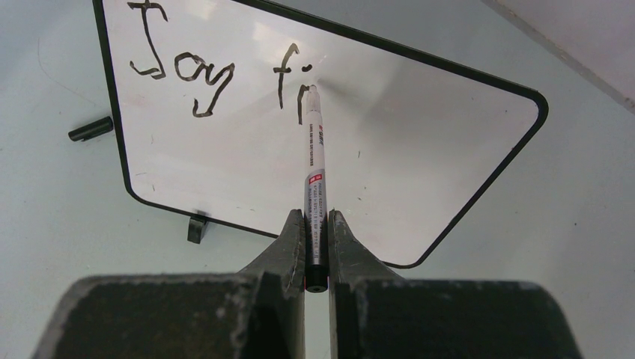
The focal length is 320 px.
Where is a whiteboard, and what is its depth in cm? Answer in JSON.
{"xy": [430, 123], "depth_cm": 23.5}
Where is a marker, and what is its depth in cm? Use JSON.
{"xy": [316, 158], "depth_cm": 16.0}
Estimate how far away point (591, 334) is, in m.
0.374
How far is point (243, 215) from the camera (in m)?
0.317
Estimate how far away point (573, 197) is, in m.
0.398
